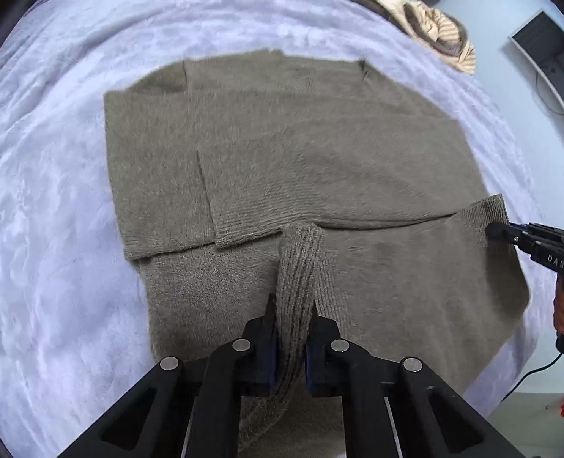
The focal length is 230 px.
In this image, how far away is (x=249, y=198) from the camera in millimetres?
159

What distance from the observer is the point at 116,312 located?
0.120 metres

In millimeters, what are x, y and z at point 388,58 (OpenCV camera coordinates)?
(168, -280, 278)

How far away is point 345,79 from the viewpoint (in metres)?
0.239

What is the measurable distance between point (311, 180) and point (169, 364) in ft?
0.494

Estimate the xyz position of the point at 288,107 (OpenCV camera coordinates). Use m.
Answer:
(0.005, -0.114, 0.199)

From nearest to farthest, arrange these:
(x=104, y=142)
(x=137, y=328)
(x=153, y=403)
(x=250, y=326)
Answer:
(x=153, y=403) → (x=250, y=326) → (x=137, y=328) → (x=104, y=142)

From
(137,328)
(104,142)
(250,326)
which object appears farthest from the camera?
(104,142)

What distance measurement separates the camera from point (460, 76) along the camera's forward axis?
0.360 metres

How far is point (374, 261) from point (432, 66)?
489mm

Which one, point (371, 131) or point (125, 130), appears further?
point (371, 131)

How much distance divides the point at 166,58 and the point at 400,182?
0.284 m

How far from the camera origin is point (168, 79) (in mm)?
174

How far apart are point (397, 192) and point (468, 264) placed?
0.117 m

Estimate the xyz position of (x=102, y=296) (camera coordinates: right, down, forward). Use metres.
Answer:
(-0.123, 0.044, 0.120)

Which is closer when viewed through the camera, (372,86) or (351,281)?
(351,281)

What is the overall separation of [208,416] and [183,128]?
0.617 feet

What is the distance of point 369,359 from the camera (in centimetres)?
6.7

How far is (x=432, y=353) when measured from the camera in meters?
0.147

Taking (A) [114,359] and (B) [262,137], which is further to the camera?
(B) [262,137]

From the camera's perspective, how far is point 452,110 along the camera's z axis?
0.304 meters

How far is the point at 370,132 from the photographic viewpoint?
0.695 ft

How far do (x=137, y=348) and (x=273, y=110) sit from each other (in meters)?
0.216
